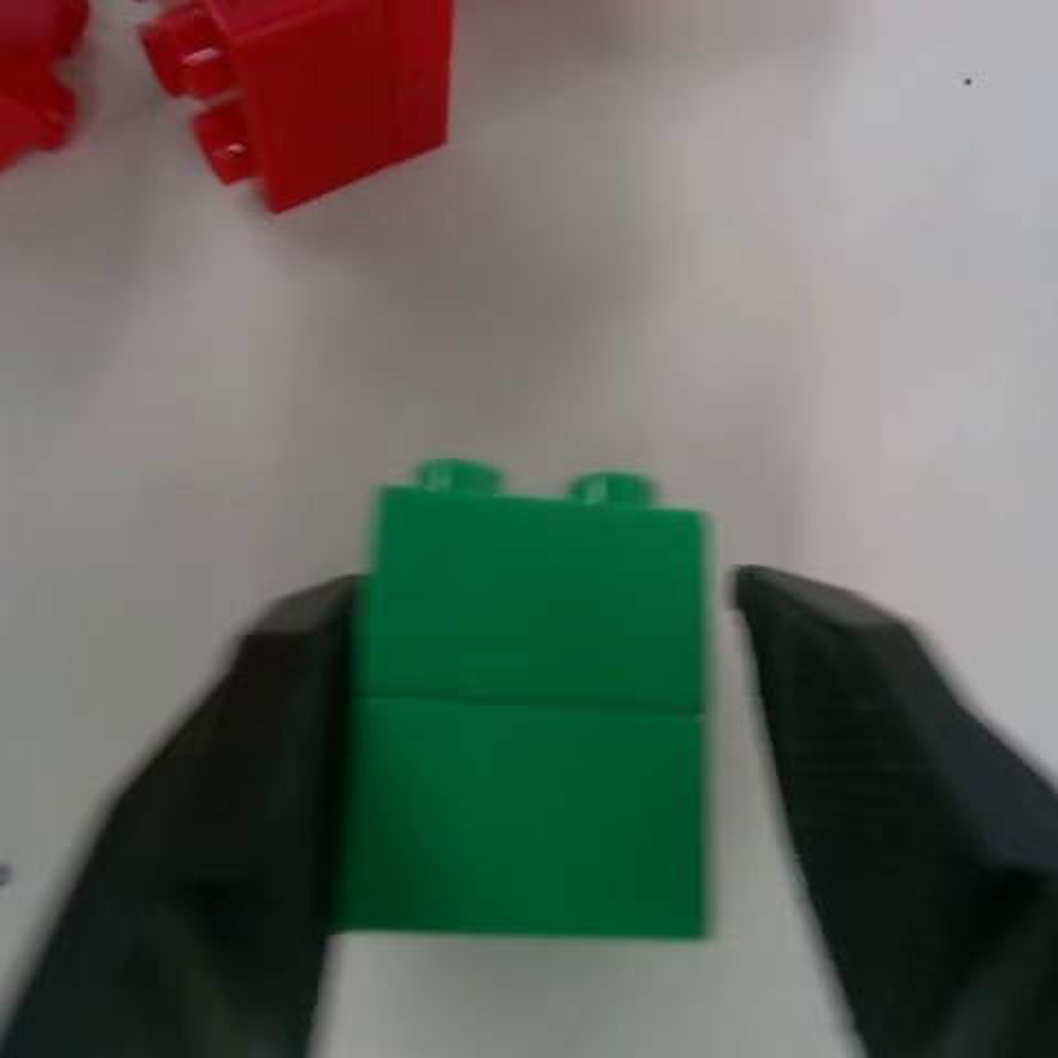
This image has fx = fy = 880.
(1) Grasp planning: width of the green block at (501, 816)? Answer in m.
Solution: 0.020
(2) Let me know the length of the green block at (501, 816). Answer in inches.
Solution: 1.3
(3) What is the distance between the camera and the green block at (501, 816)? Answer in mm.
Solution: 80
